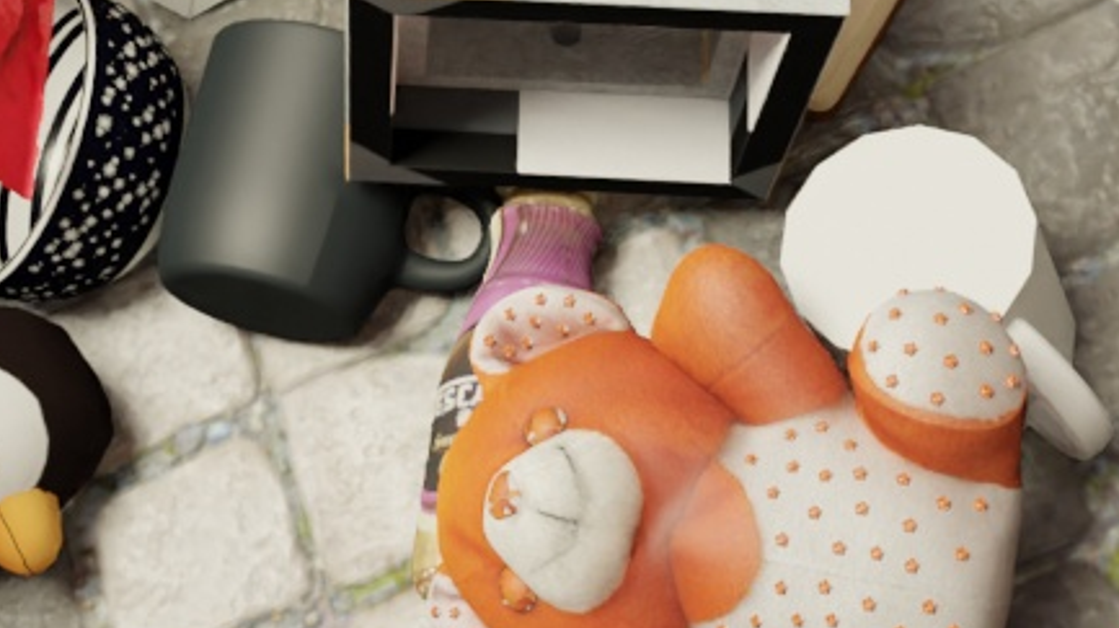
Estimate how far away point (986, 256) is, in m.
0.694
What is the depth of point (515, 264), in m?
0.772
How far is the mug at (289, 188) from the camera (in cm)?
85.2
